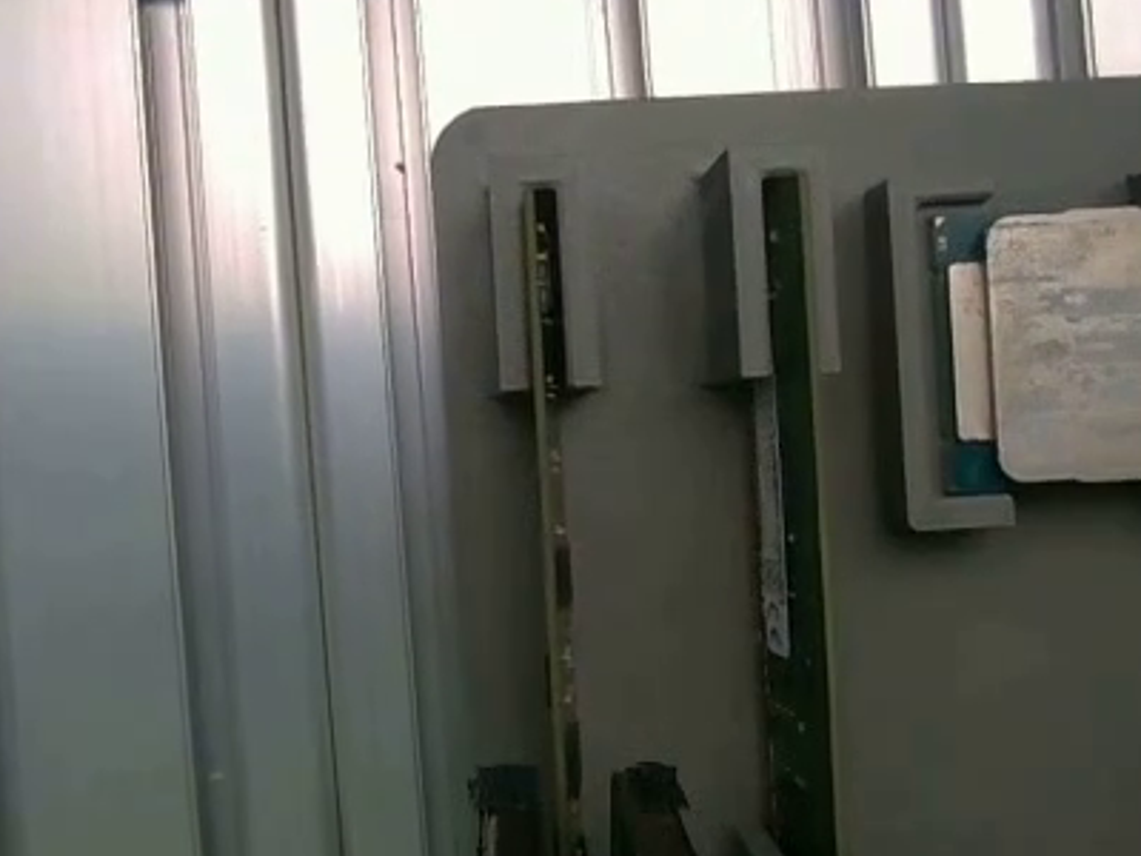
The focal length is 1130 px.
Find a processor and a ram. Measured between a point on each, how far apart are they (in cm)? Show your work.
Processor: at (1111, 349), depth ~ 17.6 cm
Ram: at (563, 549), depth ~ 18.3 cm
Gap across the image ~ 9.2 cm
Depth gap = 18.3 - 17.6 = 0.7 cm
Straight-line distance = sqrt(gap across the image**2 + depth gap**2) = sqrt(9.2**2 + 0.7**2) = 9.2 cm
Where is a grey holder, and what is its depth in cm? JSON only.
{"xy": [1016, 689], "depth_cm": 18.8}
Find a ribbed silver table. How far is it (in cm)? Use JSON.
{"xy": [18, 432], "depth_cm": 19.5}
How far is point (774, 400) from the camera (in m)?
0.174
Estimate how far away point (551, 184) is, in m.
0.166
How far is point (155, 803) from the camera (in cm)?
19.3
